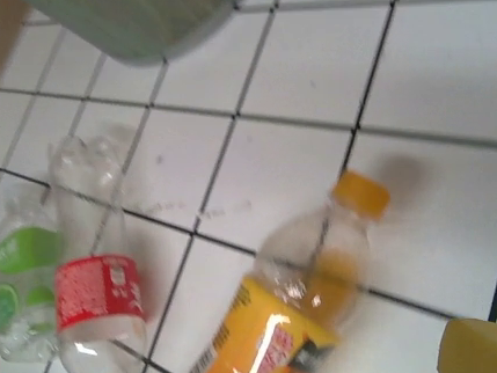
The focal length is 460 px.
The axial distance from the jaws to the orange bottle at (280, 352) is 9.6 cm.
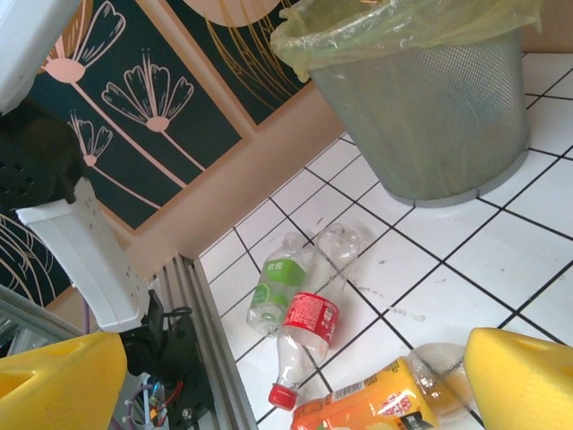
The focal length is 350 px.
The axial distance from the jaws to the yellow-green bag at (393, 27) is 28.4 cm.
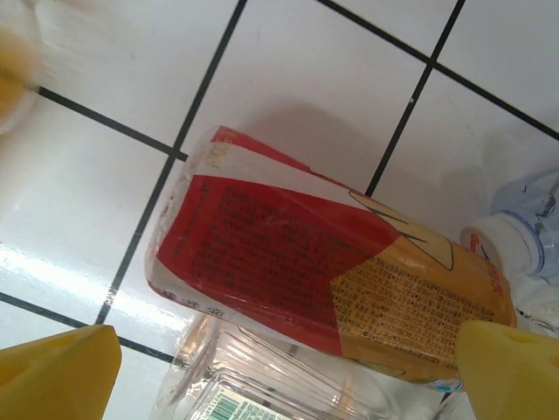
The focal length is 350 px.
The axial distance from the jaws to the red-and-orange-labelled bottle at (323, 290) is 2.3 cm.
